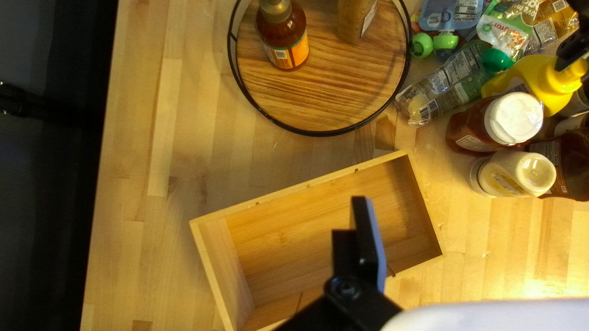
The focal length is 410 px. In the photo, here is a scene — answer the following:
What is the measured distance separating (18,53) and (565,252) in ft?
2.801

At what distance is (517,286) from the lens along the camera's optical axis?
1.768ft

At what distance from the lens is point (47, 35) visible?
718 millimetres

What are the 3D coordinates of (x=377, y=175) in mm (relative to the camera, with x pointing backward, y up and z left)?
(-555, -14, -114)

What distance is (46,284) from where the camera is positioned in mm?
728

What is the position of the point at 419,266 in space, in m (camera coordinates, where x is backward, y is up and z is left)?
(-0.480, -0.121, -0.150)

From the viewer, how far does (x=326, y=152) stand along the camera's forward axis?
22.59 inches

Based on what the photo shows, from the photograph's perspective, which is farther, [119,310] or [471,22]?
[119,310]

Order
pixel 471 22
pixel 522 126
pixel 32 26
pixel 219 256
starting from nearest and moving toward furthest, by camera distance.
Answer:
pixel 522 126 < pixel 219 256 < pixel 471 22 < pixel 32 26

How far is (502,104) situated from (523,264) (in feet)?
0.843

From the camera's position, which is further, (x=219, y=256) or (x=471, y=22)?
(x=471, y=22)

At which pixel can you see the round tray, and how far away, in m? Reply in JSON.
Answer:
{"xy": [328, 130], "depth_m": 0.549}

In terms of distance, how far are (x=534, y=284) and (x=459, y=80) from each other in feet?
0.976

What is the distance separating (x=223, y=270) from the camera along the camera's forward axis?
1.567 feet

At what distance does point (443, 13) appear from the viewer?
1.769ft

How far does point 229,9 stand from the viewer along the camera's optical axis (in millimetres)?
598

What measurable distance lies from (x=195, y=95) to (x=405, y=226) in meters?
0.345

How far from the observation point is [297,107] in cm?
55.7
